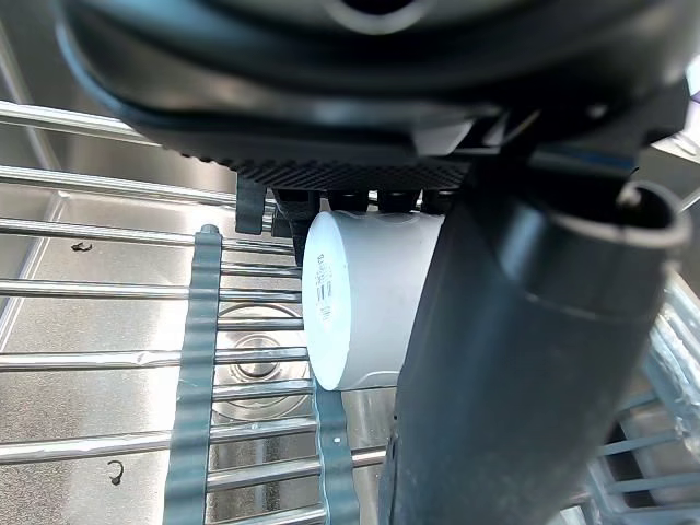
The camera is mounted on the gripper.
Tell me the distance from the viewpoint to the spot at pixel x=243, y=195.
6.1 inches
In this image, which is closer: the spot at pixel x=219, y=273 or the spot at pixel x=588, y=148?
The spot at pixel x=588, y=148
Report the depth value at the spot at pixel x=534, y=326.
1.6 inches
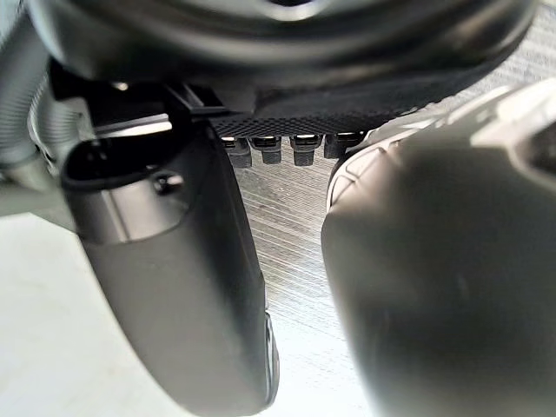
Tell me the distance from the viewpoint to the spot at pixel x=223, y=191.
2.4 inches
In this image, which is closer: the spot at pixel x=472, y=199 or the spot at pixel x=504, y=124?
The spot at pixel x=472, y=199
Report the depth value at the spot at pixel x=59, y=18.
1.6 inches
